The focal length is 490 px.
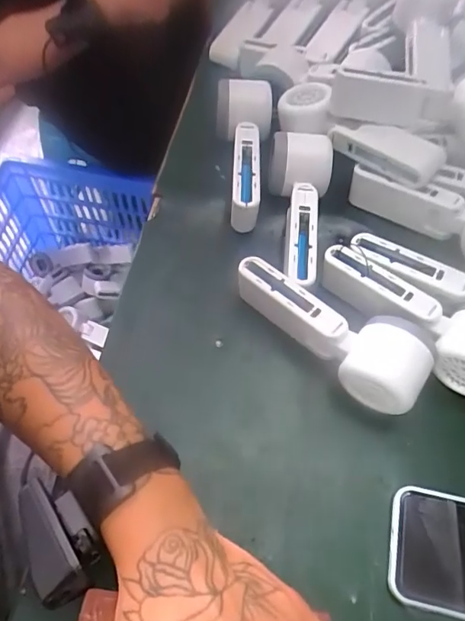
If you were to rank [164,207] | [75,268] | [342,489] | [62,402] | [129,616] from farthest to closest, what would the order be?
[75,268]
[164,207]
[342,489]
[62,402]
[129,616]

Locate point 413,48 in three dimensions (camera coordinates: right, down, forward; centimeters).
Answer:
(18.4, -26.7, 50.2)

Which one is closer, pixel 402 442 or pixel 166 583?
pixel 166 583

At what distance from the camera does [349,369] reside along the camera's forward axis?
365mm

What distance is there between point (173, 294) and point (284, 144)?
0.171 metres

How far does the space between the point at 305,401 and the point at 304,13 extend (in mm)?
433

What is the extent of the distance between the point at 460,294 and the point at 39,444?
326mm

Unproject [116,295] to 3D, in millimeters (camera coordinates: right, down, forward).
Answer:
(-233, -30, 989)

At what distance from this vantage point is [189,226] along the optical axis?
449 millimetres

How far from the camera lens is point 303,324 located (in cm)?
38.4

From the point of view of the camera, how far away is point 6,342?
12.75 inches

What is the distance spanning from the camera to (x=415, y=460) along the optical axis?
0.360 meters

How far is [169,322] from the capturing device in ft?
1.396

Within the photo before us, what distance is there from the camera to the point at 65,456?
297 millimetres

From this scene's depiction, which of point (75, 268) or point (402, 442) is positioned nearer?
point (402, 442)

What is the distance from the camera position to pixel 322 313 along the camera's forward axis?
0.375m

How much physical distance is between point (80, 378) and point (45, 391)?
2.3 cm

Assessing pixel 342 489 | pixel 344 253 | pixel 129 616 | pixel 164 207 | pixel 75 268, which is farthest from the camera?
pixel 75 268

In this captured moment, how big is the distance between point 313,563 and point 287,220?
0.283m

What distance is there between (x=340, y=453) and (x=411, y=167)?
0.248 metres

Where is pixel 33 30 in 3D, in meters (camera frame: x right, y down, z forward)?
(-0.226, -0.316, 0.559)

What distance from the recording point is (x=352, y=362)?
1.194ft

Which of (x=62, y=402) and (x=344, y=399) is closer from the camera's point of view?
(x=62, y=402)
